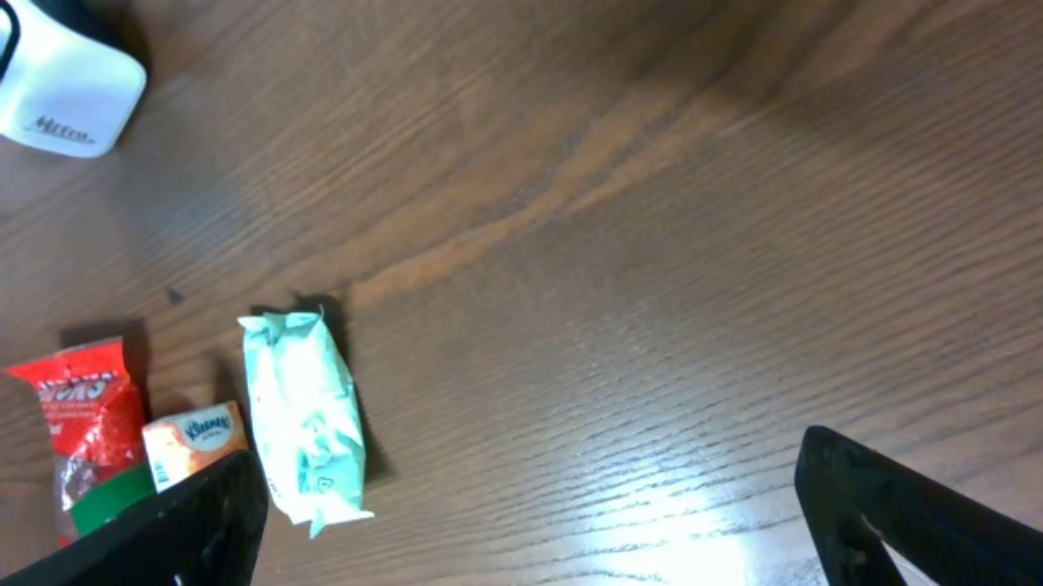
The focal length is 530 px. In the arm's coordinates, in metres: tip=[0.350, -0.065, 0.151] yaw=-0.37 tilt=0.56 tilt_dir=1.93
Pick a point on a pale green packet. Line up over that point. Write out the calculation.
Pale green packet: at (305, 424)
Spot straight below the gripper: (652, 359)
Gap right in the picture ≈ -0.186 m
Gap up in the picture ≈ -0.045 m
Picture right, in the arm's axes = (cos(yaw), sin(yaw)) = (cos(-0.37), sin(-0.37)) = (0.932, -0.362)
Picture up, in the arm's axes = (-sin(yaw), cos(yaw)) = (0.362, 0.932)
Move = gap right × picture right + gap up × picture up = -0.186 × (0.932, -0.362) + (-0.045) × (0.362, 0.932) = (-0.190, 0.025) m
New position = tip + move = (0.350, -0.065) + (-0.190, 0.025) = (0.160, -0.040) m
Length of the move = √((-0.190)² + 0.025²) = 0.192 m
Already lined up (within 0.02 m)? 0.192 ≥ 0.02, so no
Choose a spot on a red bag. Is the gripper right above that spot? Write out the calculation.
Red bag: at (88, 393)
Spot straight below the gripper: (652, 359)
Gap right in the picture ≈ -0.375 m
Gap up in the picture ≈ -0.045 m
Picture right, in the arm's axes = (cos(yaw), sin(yaw)) = (cos(-0.37), sin(-0.37)) = (0.932, -0.362)
Picture up, in the arm's axes = (-sin(yaw), cos(yaw)) = (0.362, 0.932)
Move = gap right × picture right + gap up × picture up = -0.375 × (0.932, -0.362) + (-0.045) × (0.362, 0.932) = (-0.366, 0.094) m
New position = tip + move = (0.350, -0.065) + (-0.366, 0.094) = (-0.016, 0.029) m
Length of the move = √((-0.366)² + 0.094²) = 0.378 m
Lined up (within 0.02 m)? 0.378 ≥ 0.02, so no
